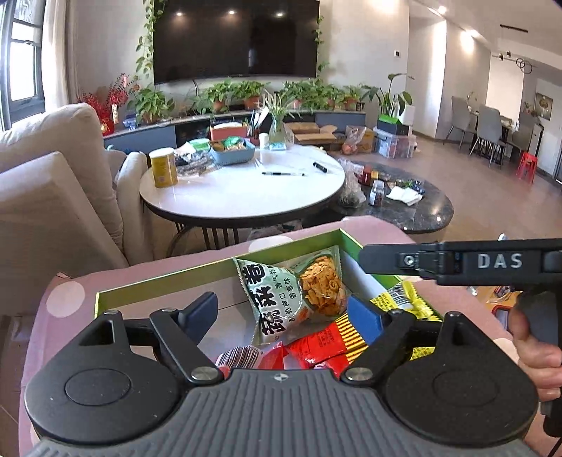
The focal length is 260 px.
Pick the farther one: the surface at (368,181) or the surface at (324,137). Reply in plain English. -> The surface at (324,137) is further away.
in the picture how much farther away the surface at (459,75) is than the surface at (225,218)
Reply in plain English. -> Something like 2.34 m.
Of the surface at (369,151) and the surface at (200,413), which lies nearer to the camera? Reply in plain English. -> The closer one is the surface at (200,413).
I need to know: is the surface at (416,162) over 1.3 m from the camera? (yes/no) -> Yes
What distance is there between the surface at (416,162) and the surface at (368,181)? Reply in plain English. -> My estimate is 2.09 m.
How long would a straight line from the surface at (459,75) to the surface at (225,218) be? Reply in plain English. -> About 4.67 m apart.
